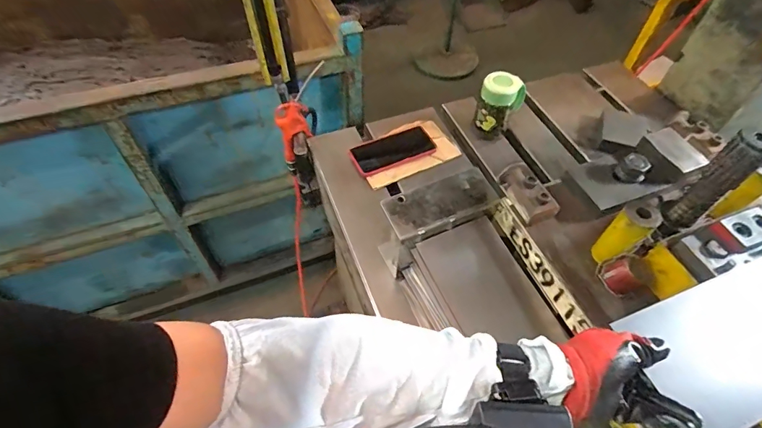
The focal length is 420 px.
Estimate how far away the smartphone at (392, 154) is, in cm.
82.7
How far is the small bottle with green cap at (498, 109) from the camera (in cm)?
82.8
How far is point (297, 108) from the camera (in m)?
0.841
